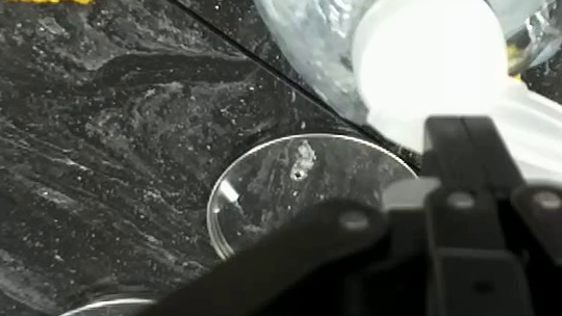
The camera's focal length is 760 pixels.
the spot at pixel (55, 60) distance from lens (cm): 52.5
closest to lens, the spot at pixel (461, 47) or the spot at pixel (188, 73): spot at pixel (461, 47)
depth at the spot at pixel (174, 141) (cm): 56.5
the spot at pixel (450, 25) / the spot at pixel (174, 141) distance (cm): 39.0
measured depth of the spot at pixel (31, 273) (cm): 66.4
the spot at pixel (450, 25) observed depth (cm): 19.6
the spot at pixel (29, 96) depth estimate (cm): 54.5
Distance (the spot at pixel (461, 47), the spot at pixel (55, 60)) (cm): 38.8
